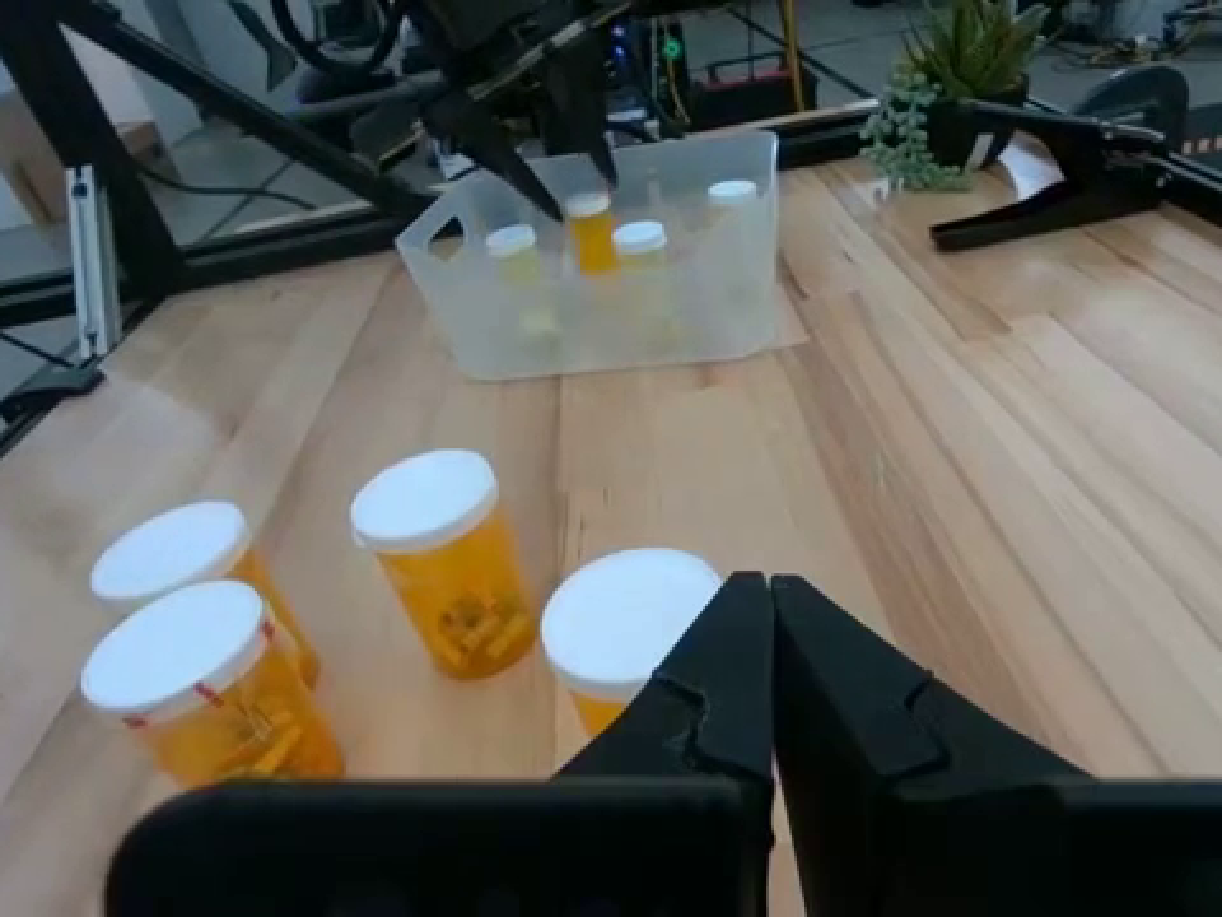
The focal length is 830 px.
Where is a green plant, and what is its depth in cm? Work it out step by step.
Pixel: (971, 49)
Edges: (907, 49), (1034, 49)
Apparent size = 1034 - 907 = 127 px
True size ≈ 8.8 cm
Depth = focal length * true size / apparent size = 830 * 8.8 / 127 = 57.5 cm
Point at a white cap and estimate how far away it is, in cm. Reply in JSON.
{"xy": [619, 612], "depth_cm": 19.8}
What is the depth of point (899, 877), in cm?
5.8
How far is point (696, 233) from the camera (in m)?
0.415
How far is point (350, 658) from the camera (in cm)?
29.6
